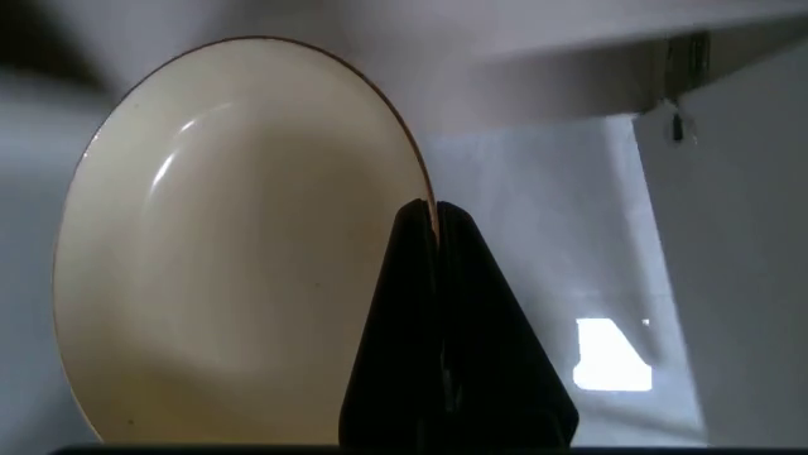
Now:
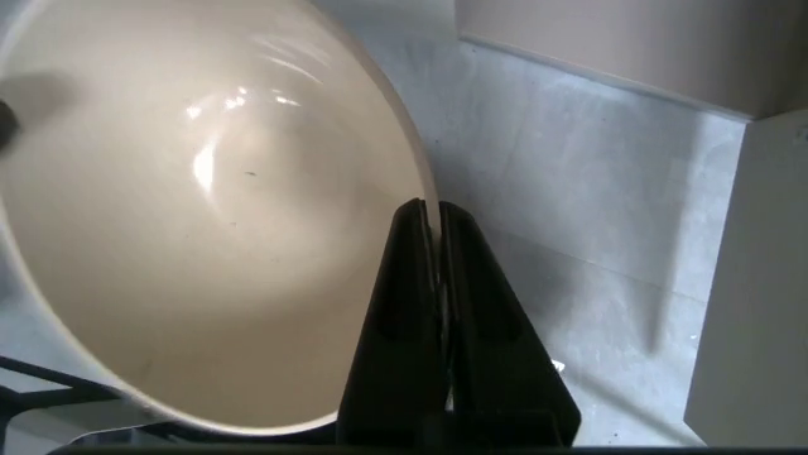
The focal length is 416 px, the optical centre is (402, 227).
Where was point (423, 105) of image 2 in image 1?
hidden
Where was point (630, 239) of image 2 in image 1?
[583, 259]
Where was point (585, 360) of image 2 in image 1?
[588, 395]
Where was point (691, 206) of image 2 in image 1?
[630, 205]
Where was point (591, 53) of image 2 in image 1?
[442, 122]
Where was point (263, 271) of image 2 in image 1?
out of view
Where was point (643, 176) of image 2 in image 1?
[569, 192]
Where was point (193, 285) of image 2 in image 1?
out of view
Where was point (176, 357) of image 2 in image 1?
out of view
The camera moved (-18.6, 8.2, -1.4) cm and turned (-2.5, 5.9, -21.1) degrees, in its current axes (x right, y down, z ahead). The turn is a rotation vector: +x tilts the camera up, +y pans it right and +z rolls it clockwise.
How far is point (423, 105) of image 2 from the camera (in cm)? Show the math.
Match in image 1: hidden, so can't triangulate
Estimated depth ~ 68.2 cm
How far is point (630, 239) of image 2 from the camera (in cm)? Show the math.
Match in image 1: (583, 259)
Lens distortion: small
Without the rotation = (583, 259) rotated by (2.5, -5.9, 21.1) degrees = (515, 293)
Disparity in x = 515 - 630 = -115 px
Pixels from centre = 515 - 402 = 113 px
Depth = (focal length * move right - pixels from centre * move ahead) / disparity = (416 * (-18.6) - 113 * (-1.4)) / (-115) = (-7737.6 - (-158.2)) / (-115) = -7579.4 / (-115) = 65.9 cm
